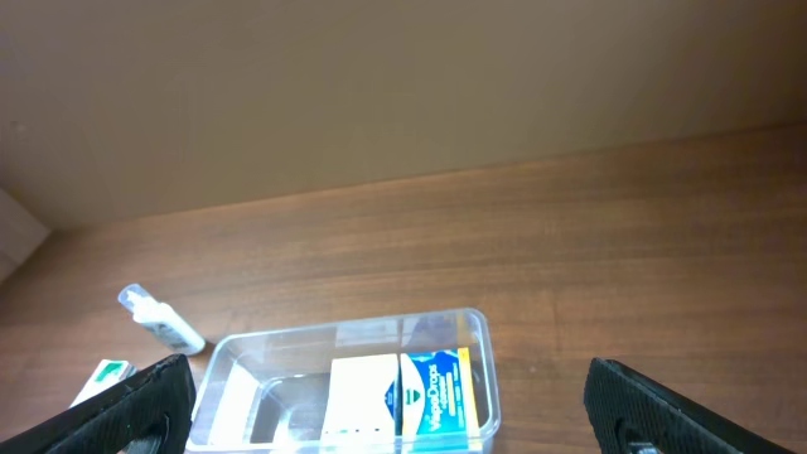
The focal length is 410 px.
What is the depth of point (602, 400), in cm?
8.9
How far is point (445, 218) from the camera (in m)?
0.685
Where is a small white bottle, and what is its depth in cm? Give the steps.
Pixel: (155, 315)
Opposite edges: (124, 290), (198, 351)
Apparent size = √((198 - 124)² + (351 - 290)²) = 96 px
Actual size ≈ 13.7 cm
Distance = focal length × actual size / apparent size = 410 × 13.7 / 96 = 58.5 cm
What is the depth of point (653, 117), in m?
0.666
